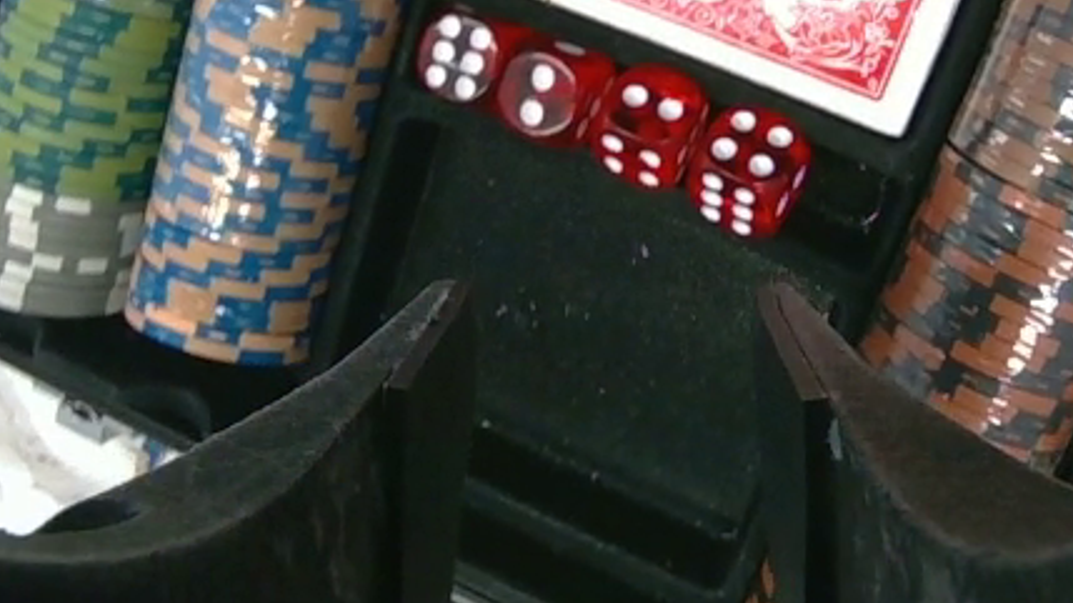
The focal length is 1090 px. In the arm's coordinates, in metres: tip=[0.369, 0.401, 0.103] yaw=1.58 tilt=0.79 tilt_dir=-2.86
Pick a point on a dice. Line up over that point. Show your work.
Dice: pixel (749, 168)
Spot straight below the gripper: (711, 233)
Error right in the picture ≈ 0.007 m
Error up in the picture ≈ 0.012 m
Picture right, in the arm's axes = (cos(yaw), sin(yaw)) = (cos(1.58), sin(1.58)) = (-0.009, 1.000)
Picture up, in the arm's axes = (-sin(yaw), cos(yaw)) = (-1.000, -0.009)
Move = error right × picture right + error up × picture up = 0.007 × (-0.009, 1.000) + 0.012 × (-1.000, -0.009) = (-0.012, 0.007) m
Goal = tip + move = (0.369, 0.401) + (-0.012, 0.007) = (0.357, 0.408) m
Distance to move = √((-0.012)² + 0.007²) = 0.014 m
Lined up already (within 0.02 m)? 0.014 < 0.02, so yes
